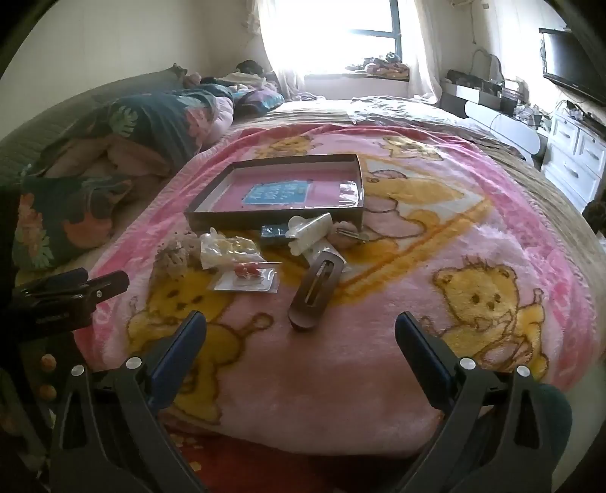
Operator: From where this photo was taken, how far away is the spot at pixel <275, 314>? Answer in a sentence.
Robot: I'd say 23.5 centimetres.
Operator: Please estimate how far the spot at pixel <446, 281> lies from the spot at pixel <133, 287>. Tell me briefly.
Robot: 44.1 centimetres or so.
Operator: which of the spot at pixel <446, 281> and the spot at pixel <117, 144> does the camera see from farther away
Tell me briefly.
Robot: The spot at pixel <117, 144>, I'd say.
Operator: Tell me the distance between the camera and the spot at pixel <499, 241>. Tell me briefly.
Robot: About 27.7 centimetres.
